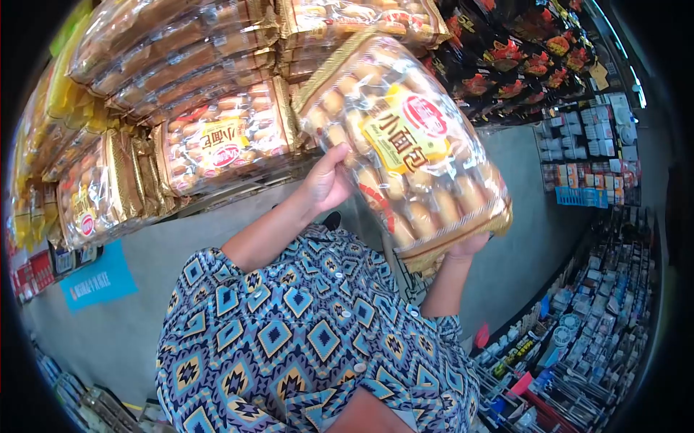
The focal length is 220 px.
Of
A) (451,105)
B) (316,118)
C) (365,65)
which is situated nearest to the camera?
(451,105)

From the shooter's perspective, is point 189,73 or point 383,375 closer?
point 383,375

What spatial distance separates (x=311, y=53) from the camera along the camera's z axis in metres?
0.347

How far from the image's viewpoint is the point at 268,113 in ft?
1.373

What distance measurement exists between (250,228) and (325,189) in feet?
0.477

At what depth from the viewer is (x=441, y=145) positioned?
24.4 cm

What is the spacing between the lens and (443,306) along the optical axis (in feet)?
1.419

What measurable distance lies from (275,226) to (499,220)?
337 millimetres

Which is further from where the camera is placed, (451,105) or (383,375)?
(451,105)

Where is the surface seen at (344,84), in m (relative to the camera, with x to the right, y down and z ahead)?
(0.000, -0.190, 0.281)

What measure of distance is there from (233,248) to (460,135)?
38.4cm

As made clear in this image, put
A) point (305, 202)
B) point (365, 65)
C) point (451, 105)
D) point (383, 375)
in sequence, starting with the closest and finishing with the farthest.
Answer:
point (383, 375), point (451, 105), point (365, 65), point (305, 202)

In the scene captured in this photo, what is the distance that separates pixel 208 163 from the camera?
40.1 centimetres

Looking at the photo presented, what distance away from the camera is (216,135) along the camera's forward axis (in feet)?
1.288

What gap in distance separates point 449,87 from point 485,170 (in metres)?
0.350

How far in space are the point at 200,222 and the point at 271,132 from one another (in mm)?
1196

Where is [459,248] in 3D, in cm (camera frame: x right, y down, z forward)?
(22.9, 6.4, 39.7)

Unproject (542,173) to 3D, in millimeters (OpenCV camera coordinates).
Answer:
(2748, -596, 2113)

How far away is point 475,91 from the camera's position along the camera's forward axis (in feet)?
1.523

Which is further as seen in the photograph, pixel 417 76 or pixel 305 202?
pixel 305 202

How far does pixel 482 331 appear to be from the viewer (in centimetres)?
196.3

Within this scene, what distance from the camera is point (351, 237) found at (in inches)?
25.82

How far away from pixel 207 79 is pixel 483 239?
2.021 ft
